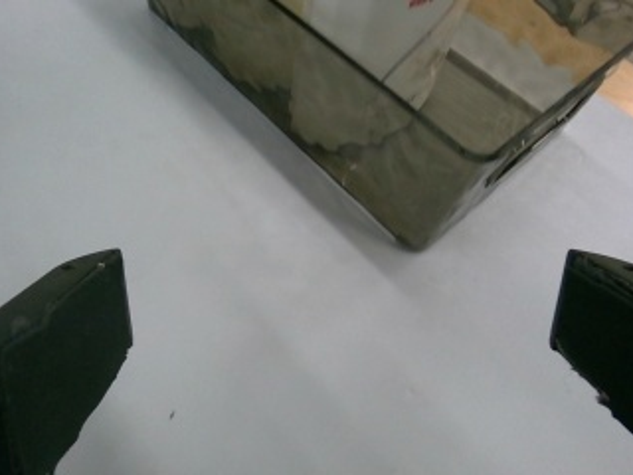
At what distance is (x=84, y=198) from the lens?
0.713 feet

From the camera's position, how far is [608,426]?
0.19 meters

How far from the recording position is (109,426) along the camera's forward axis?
0.17m

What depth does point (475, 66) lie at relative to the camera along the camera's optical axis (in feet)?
0.98

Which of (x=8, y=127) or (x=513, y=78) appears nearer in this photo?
(x=8, y=127)

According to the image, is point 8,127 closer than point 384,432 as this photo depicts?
No

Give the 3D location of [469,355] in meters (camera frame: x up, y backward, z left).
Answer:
(-0.054, -0.199, -0.070)

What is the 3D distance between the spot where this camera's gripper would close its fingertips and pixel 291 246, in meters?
0.10

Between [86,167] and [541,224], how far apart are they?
25.0 centimetres

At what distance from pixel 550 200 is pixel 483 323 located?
92 millimetres

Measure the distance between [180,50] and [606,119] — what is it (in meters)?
0.28

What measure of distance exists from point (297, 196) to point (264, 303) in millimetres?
63

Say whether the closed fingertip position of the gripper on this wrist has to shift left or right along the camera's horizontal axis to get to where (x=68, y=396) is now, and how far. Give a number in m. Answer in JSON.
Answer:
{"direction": "left", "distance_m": 0.043}

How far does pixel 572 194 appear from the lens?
25.3cm

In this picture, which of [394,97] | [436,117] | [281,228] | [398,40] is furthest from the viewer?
[436,117]

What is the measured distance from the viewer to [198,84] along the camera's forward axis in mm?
265

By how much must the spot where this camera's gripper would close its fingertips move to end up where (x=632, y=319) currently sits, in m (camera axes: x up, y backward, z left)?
(-0.007, 0.042, -0.046)

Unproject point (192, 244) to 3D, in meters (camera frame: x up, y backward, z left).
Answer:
(-0.003, -0.211, 0.061)

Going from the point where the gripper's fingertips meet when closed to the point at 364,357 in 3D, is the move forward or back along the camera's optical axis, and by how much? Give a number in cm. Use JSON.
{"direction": "forward", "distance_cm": 8.1}

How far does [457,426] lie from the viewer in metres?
0.18

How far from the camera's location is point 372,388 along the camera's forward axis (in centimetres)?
18.7

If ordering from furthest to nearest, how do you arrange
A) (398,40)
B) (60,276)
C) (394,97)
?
(398,40), (394,97), (60,276)

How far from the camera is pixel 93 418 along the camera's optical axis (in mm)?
169

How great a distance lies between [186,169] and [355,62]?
110mm

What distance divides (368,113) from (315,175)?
0.06 metres

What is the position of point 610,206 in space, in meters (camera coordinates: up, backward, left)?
(0.018, -0.252, -0.169)

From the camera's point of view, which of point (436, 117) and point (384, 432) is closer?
point (384, 432)
